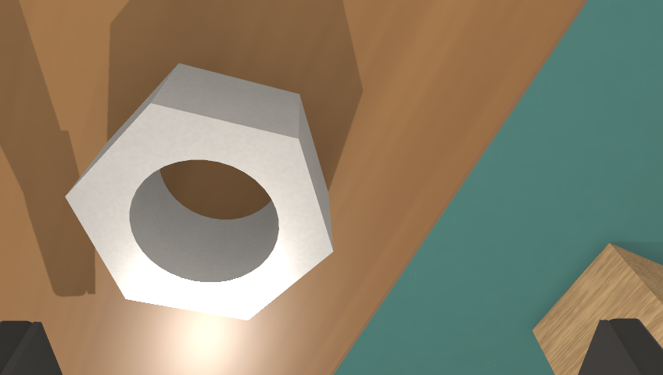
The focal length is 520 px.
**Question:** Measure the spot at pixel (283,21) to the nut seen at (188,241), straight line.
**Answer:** Going straight from the spot at pixel (283,21) to the nut seen at (188,241) covers 4.5 cm.

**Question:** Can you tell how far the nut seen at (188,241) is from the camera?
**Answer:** From the lens, the nut seen at (188,241) is about 10.1 cm away.

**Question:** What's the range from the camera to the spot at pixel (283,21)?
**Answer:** The camera's distance to the spot at pixel (283,21) comes out to 9.1 cm.

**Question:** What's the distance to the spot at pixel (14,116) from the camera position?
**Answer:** The spot at pixel (14,116) lies at roughly 9.8 cm from the camera.

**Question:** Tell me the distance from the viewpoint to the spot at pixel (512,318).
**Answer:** Measured from the camera, the spot at pixel (512,318) is 142.2 cm away.

